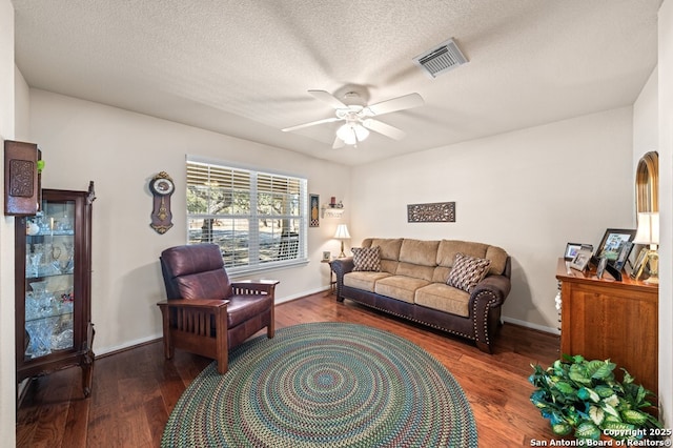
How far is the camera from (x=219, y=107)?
250 cm

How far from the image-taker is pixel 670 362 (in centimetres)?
119

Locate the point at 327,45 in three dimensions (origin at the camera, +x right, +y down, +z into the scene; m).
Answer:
(-0.06, -1.13, 1.60)

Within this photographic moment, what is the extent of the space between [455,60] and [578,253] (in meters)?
1.83

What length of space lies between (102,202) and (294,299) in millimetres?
2693

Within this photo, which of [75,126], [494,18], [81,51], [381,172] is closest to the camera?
[494,18]

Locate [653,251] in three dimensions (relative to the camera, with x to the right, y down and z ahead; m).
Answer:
(2.05, 0.18, 1.63)

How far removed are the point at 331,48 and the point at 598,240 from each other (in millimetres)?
3248

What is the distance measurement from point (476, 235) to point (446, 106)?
1.87 m

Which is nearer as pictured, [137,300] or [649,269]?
[649,269]

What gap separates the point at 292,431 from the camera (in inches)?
61.2

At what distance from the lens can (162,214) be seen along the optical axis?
278 centimetres

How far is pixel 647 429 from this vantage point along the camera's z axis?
1268mm

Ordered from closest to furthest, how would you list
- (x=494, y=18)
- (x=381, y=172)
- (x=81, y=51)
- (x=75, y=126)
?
1. (x=494, y=18)
2. (x=81, y=51)
3. (x=75, y=126)
4. (x=381, y=172)

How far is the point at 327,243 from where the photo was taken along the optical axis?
15.3 ft

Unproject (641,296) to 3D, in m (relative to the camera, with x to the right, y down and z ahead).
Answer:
(1.85, 0.44, 1.53)

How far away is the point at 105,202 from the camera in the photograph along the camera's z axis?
97.1 inches

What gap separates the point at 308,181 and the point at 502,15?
327cm

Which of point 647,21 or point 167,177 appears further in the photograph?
point 167,177

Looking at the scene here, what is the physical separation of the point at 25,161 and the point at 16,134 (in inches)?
45.1

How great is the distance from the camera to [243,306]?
7.89ft

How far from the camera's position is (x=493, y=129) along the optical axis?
10.2ft

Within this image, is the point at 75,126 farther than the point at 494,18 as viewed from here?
Yes
